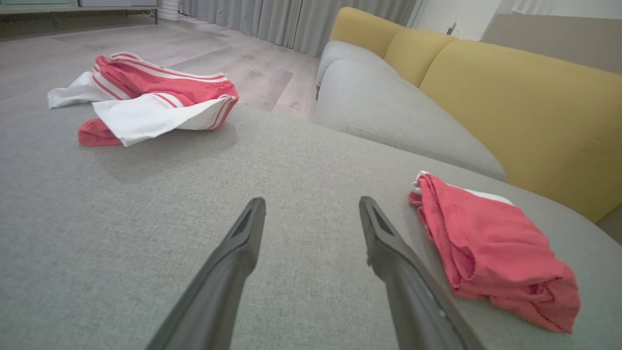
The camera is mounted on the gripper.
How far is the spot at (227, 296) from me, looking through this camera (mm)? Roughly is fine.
~66mm
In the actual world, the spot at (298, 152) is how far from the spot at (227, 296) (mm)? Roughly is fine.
~277mm
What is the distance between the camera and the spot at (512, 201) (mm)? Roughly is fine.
~408mm
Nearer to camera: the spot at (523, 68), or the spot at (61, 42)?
the spot at (523, 68)
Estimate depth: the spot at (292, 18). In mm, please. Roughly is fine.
~3179mm
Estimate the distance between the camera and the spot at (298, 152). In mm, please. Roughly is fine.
~332mm
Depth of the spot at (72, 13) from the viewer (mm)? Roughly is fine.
~1772mm
